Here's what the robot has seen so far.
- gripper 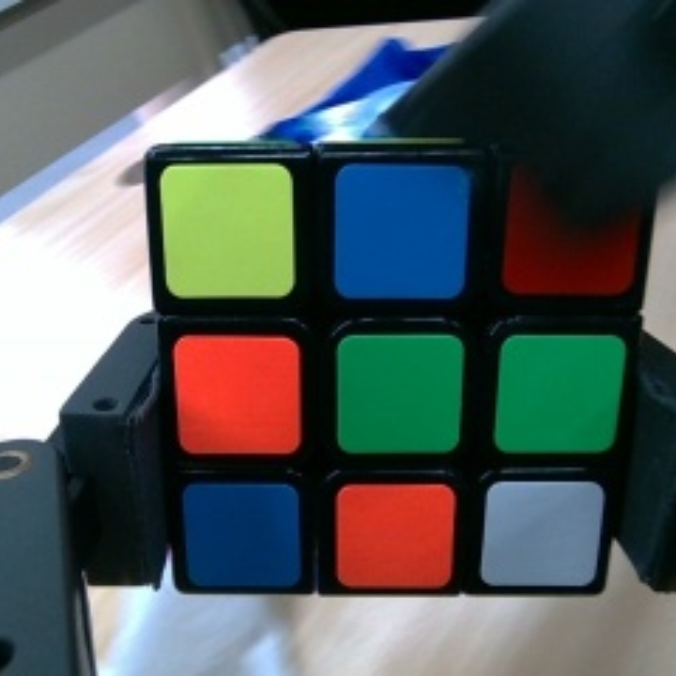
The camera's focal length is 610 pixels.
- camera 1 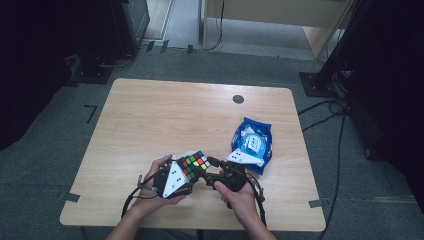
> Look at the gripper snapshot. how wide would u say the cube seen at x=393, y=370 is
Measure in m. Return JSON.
{"estimate_m": 0.016}
